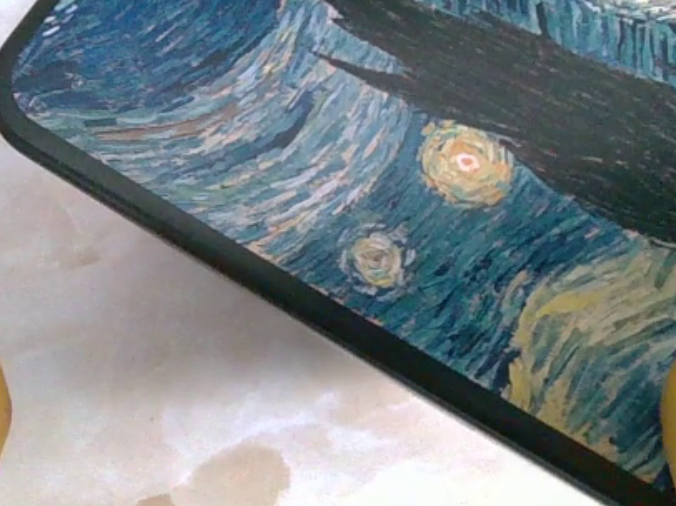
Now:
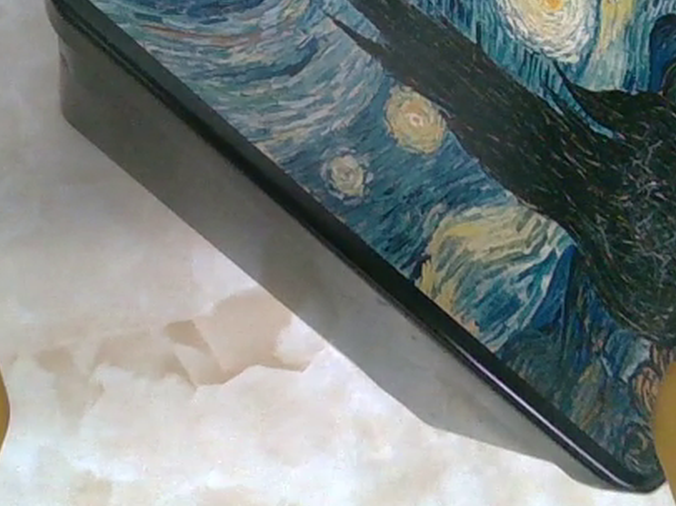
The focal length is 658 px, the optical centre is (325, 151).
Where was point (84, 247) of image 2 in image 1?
[41, 420]
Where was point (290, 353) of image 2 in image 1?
out of view
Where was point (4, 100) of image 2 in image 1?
out of view
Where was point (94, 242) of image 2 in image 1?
[51, 413]
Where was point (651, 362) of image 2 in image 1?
out of view
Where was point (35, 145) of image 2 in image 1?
out of view
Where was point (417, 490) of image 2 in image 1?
out of view
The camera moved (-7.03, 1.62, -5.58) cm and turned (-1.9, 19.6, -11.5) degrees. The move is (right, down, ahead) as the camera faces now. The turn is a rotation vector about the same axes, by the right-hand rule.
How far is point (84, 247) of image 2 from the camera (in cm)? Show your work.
Match in image 1: (41, 420)
Lens distortion: small
Corrected for the turn = (41, 420) rotated by (1.9, -19.6, 11.5) degrees = (-345, 360)
Parallax in x = -345 − 84 = -429 px
Pixels from centre = -345 − 325 = -670 px
Depth = (focal length × move right − pixels from centre × move ahead) / parallax = (658 × (-7.03) − (-670) × (-5.58)) / (-429) = (-4625.74 − 3738.6) / (-429) = -8364.34 / (-429) = 19.5 cm
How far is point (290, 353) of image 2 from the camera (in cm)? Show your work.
Match in image 1: out of view, so can't triangulate
Estimated depth ≈ 21.0 cm
